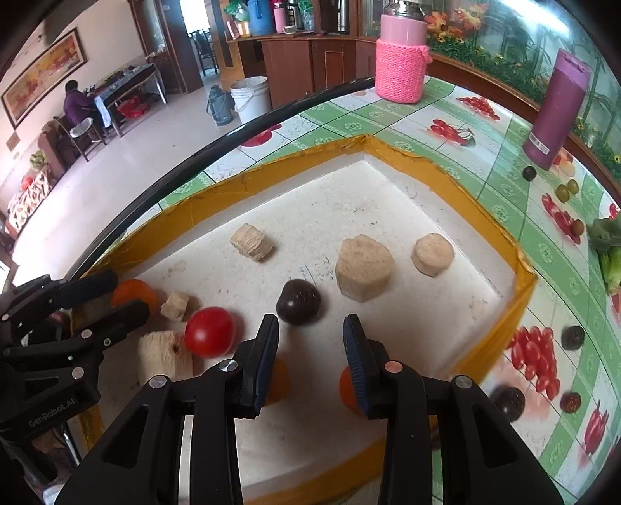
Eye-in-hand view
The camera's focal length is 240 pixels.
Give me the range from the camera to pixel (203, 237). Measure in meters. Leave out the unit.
0.179
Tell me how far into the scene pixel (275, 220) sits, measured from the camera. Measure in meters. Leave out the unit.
0.183
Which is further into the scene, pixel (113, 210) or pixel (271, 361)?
pixel (113, 210)
